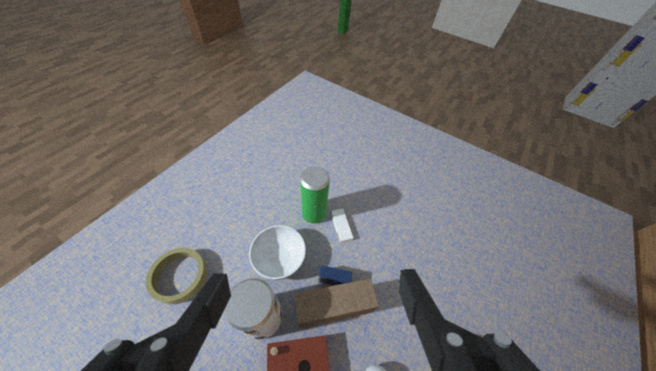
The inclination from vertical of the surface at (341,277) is 89°.
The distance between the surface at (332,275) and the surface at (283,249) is 4.5 in.
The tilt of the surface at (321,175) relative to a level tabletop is 0°.
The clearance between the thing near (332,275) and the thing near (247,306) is 3.0 in.
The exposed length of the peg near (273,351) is 0.6 in.
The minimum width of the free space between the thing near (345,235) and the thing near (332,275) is 2.4 in.
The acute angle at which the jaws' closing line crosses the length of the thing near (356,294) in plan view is 11°.
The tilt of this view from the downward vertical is 35°.
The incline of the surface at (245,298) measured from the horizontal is 0°.
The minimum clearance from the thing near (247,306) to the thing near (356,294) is 1.0 in.
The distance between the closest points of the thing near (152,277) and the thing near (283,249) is 3.3 in.
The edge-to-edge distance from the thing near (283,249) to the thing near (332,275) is 1.3 in.
